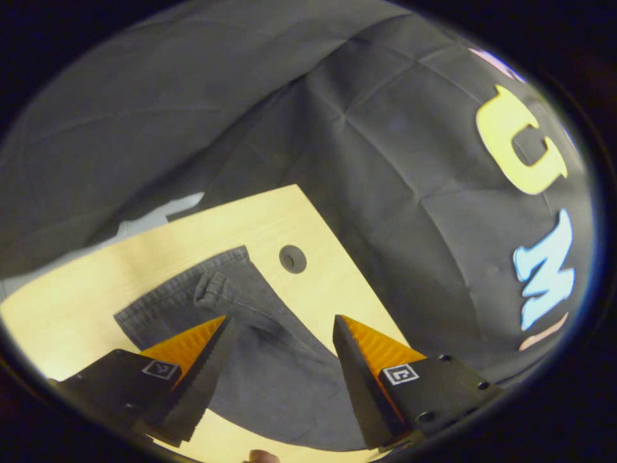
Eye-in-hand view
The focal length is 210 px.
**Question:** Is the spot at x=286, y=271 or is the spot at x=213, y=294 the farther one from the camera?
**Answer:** The spot at x=286, y=271

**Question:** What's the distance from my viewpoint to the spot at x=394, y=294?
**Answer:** 641 mm

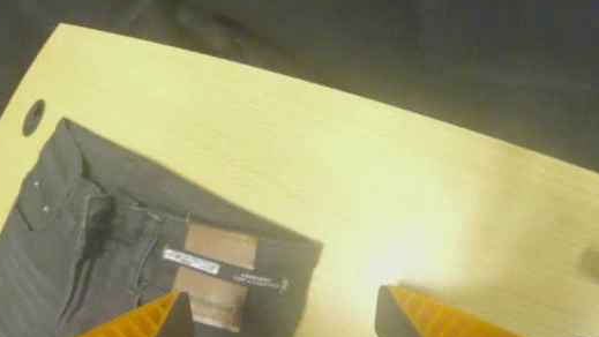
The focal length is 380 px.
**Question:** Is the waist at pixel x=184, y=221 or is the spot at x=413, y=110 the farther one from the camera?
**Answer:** The spot at x=413, y=110

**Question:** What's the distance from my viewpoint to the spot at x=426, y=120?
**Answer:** 191 mm

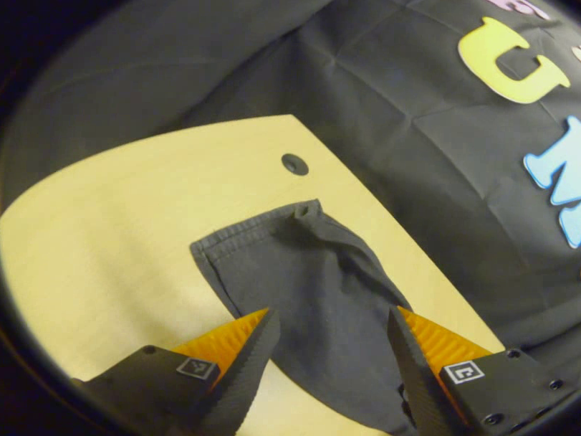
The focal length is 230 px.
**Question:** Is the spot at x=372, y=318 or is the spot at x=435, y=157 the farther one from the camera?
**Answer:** The spot at x=435, y=157

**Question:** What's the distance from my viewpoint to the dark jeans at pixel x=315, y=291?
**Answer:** 271 mm

